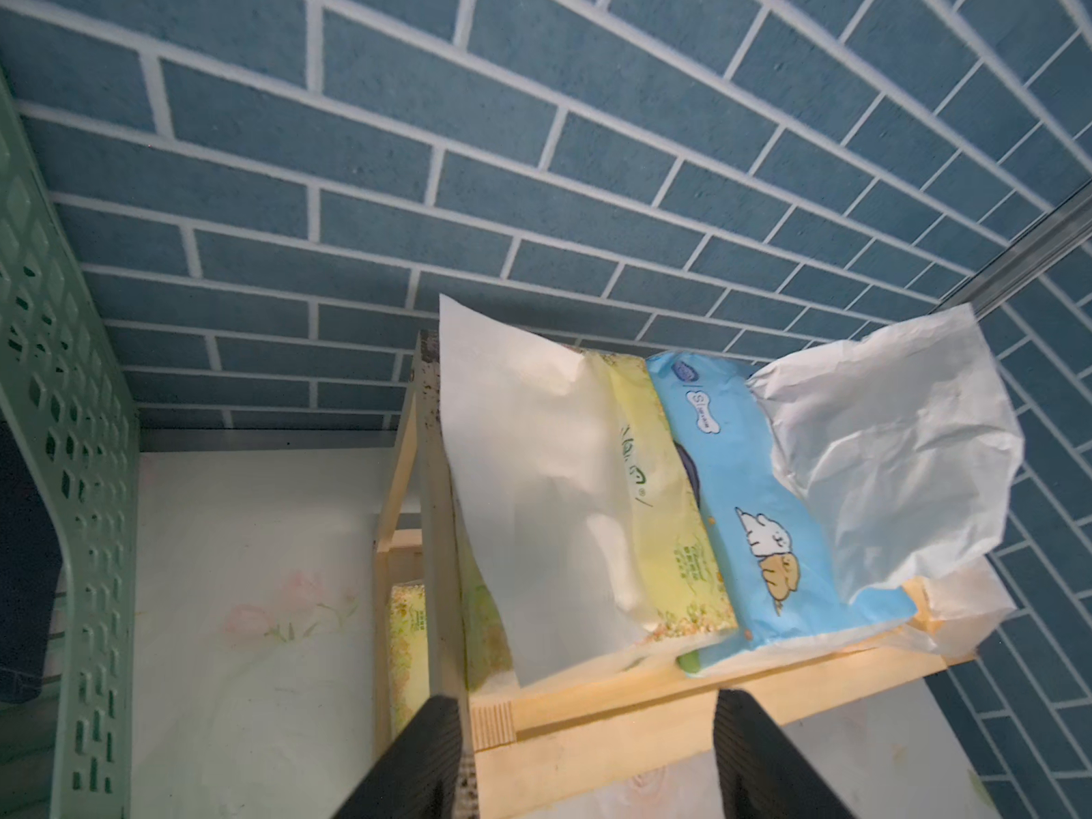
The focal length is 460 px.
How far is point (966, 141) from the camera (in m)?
0.379
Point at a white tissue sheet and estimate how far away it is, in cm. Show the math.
Location: (899, 445)
Endpoints: (864, 339), (936, 577)
Size in the image = √((936 - 864)² + (577 - 339)²) = 249 px
Real size ≈ 11.4 cm
Distance = focal length × real size / size in the image = 460 × 11.4 / 249 = 21.1 cm
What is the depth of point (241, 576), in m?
0.326
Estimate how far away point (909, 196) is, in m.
0.411
